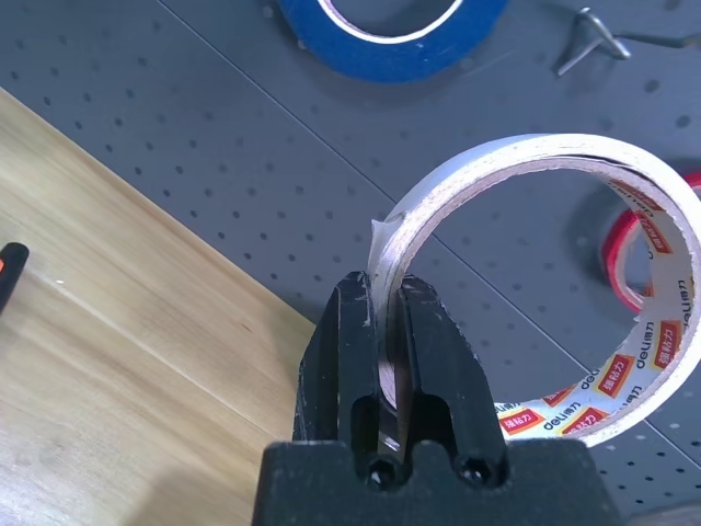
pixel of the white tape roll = (515, 156)
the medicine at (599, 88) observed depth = Not in this picture.
